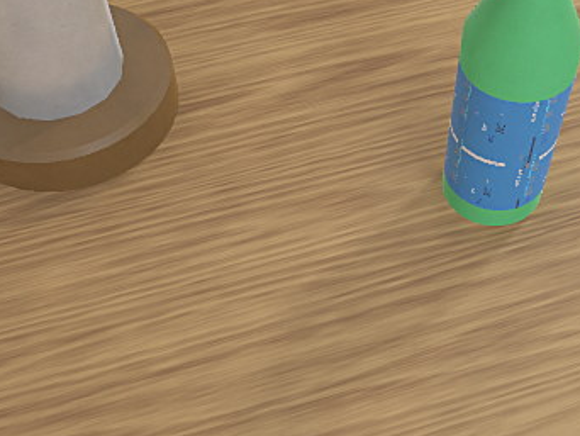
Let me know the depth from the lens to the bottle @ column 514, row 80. 41.4 centimetres
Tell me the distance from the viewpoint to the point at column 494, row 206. 49.1 centimetres
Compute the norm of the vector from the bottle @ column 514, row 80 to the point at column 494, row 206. 9.7 centimetres
